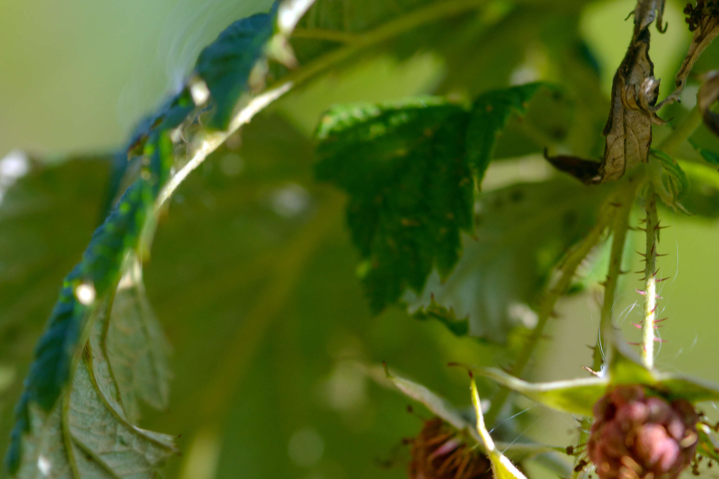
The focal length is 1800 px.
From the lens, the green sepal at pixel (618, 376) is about 0.132m away.
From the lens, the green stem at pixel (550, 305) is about 0.152m away.
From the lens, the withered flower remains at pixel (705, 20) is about 0.139m away.
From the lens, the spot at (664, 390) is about 0.131m away.
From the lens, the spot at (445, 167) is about 0.173m away.
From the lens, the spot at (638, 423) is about 0.131m away.
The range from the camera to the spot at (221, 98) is 0.144m.
